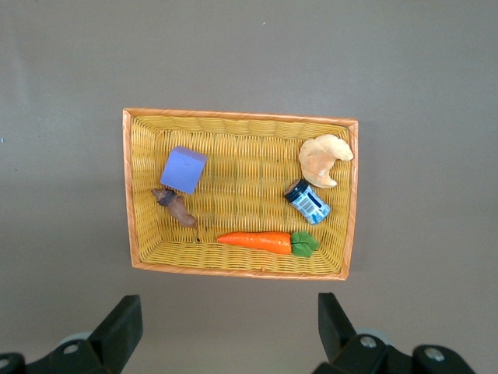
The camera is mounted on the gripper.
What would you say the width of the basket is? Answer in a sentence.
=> I'd put it at 0.393 meters.
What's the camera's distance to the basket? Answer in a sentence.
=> The camera is 0.562 meters from the basket.
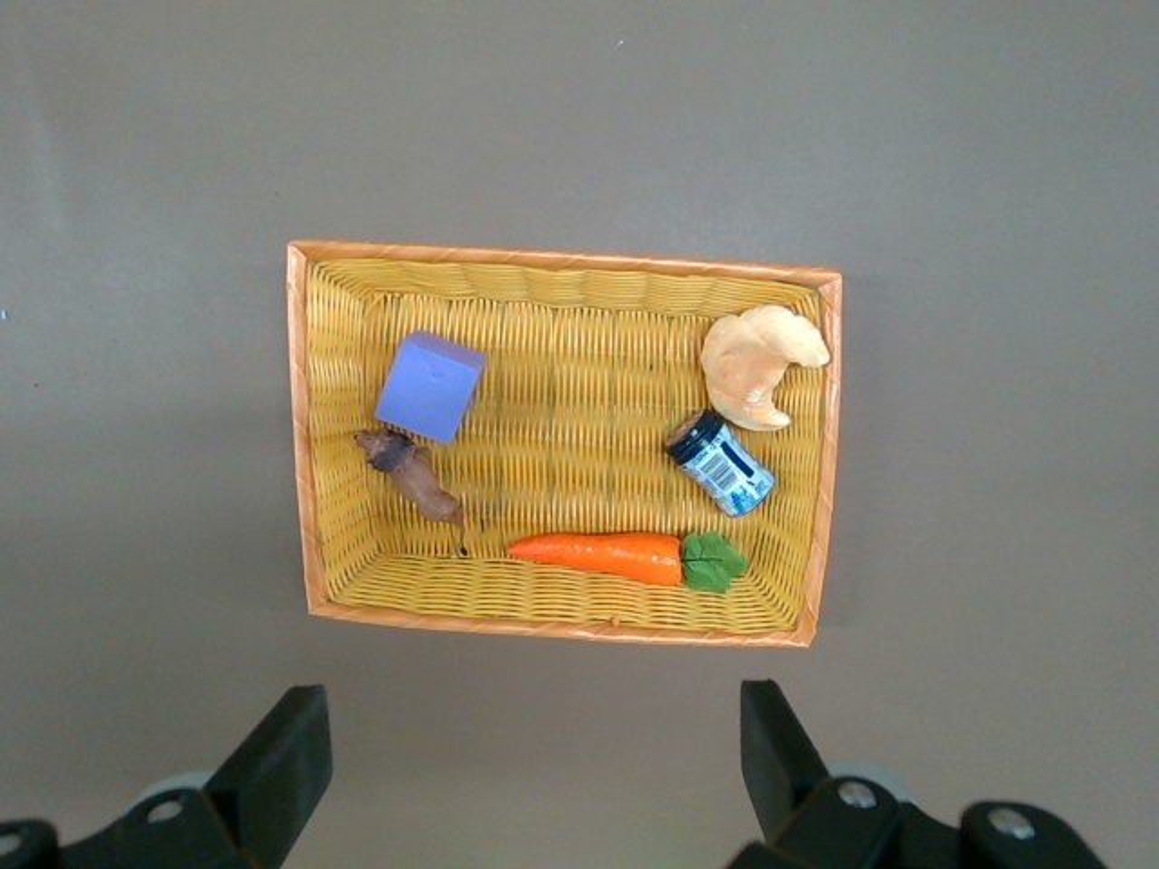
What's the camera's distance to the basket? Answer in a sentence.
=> The camera is 0.556 meters from the basket.
